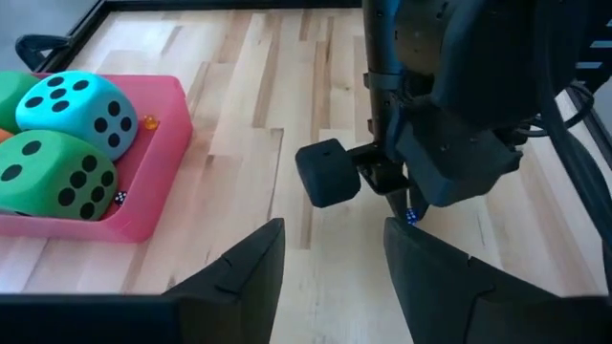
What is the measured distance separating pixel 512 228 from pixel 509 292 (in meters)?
0.293

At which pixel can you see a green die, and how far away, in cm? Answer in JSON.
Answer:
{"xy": [53, 174], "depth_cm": 26.8}

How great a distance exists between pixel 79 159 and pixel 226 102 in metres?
0.186

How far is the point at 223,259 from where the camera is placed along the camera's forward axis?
73 mm

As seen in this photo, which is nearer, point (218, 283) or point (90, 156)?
point (218, 283)

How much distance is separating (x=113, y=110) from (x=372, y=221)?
0.310 m

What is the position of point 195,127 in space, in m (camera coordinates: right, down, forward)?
(-0.145, -0.061, 0.396)

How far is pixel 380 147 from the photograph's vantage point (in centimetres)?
24.5

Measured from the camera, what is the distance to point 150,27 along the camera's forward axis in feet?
1.744

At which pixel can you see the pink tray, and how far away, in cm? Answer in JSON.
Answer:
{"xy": [158, 172], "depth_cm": 31.6}

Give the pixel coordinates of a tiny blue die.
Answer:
[411, 217]

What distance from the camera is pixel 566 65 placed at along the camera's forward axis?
0.132 meters

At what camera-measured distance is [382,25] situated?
0.193 metres

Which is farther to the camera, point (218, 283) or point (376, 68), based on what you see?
point (376, 68)

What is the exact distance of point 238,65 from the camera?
463 mm

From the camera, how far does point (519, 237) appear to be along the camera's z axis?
11.66 inches

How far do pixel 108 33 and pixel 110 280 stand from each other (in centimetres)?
44.3

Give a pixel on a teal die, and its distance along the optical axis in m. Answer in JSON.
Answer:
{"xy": [79, 106], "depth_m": 0.311}

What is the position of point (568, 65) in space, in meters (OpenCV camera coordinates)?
(0.112, -0.047, 0.132)

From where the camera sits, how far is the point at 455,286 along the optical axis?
0.065 m

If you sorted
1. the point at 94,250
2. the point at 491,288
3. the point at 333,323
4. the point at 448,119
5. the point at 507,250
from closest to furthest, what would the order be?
the point at 491,288, the point at 448,119, the point at 333,323, the point at 507,250, the point at 94,250
